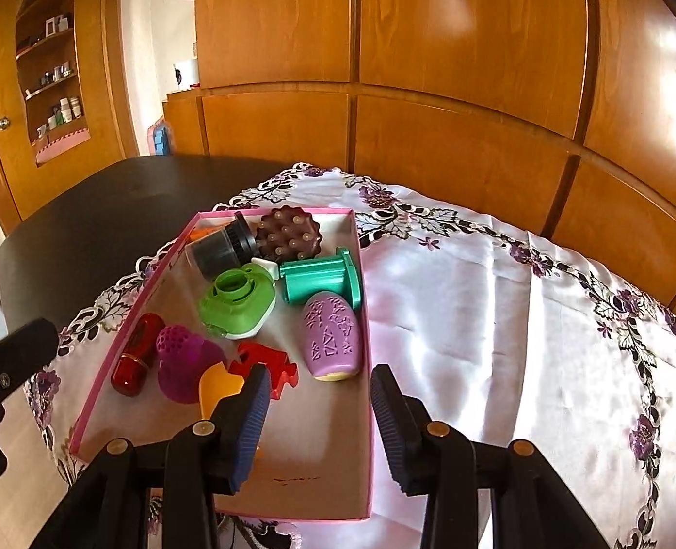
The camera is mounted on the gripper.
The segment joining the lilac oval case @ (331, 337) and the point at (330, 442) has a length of sixty-nine millimetres.
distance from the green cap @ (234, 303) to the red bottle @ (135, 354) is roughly eighty-eight millimetres
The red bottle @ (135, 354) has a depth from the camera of one hundred seventy-seven millimetres.
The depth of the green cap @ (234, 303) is two hundred three millimetres.
